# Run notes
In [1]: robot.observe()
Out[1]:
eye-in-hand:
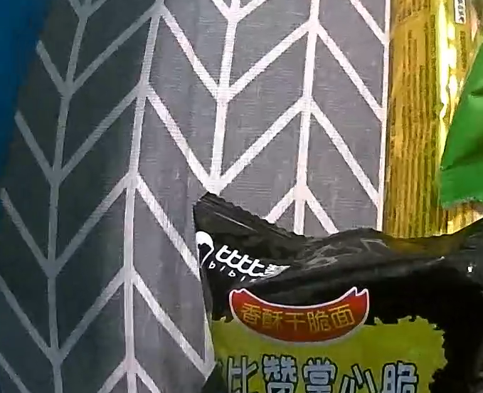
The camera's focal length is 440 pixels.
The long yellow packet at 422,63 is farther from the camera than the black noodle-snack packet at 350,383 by 0.051 m.
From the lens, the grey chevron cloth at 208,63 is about 0.142 m away.
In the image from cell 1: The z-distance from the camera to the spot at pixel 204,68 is 0.142 m.
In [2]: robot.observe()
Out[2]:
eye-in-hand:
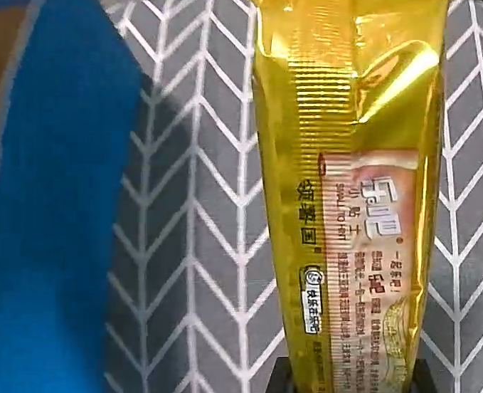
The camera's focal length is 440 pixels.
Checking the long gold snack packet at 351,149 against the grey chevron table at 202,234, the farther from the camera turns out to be the grey chevron table.
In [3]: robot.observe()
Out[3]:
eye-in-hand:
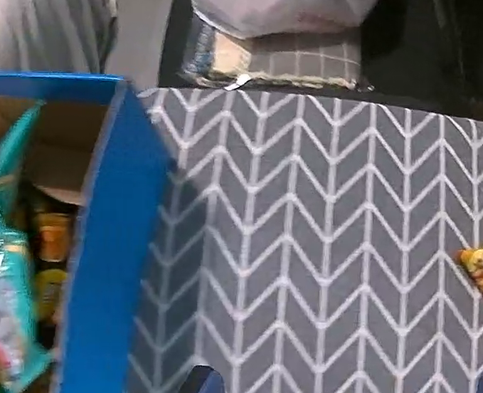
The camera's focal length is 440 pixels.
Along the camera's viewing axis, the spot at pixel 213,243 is 0.299 m out.
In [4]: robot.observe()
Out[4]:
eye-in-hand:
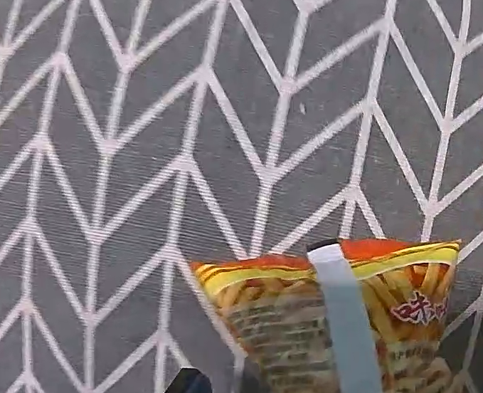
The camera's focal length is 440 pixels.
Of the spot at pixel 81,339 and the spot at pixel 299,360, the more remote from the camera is the spot at pixel 81,339.
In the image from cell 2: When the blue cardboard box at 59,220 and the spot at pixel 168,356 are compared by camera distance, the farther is the spot at pixel 168,356.
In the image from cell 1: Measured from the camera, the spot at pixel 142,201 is 0.137 m away.
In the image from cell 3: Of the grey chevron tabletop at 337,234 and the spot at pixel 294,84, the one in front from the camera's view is the grey chevron tabletop at 337,234.
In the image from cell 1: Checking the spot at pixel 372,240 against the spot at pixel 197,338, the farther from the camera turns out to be the spot at pixel 197,338.
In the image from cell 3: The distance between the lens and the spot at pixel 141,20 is 1.249 m.
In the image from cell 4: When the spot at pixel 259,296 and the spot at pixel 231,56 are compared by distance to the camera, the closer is the spot at pixel 259,296.
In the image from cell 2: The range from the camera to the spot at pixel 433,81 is 0.074 m.
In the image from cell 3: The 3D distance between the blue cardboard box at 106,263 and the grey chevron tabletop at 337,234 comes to 0.154 m.
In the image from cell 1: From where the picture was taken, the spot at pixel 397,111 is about 0.141 m away.
